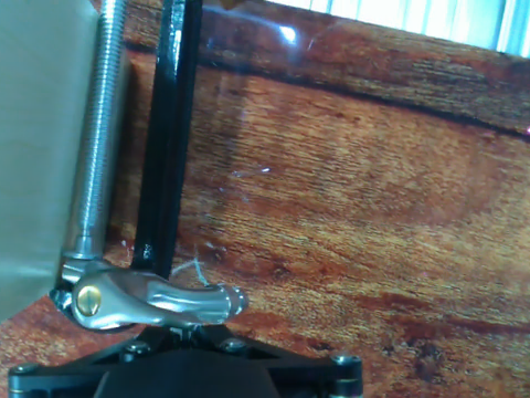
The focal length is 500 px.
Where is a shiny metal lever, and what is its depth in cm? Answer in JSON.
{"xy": [118, 297], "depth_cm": 24.0}
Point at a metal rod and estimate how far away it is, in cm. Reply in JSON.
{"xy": [177, 50], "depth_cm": 37.8}
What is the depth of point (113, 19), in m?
0.30
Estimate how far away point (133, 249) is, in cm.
42.7
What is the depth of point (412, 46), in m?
0.41
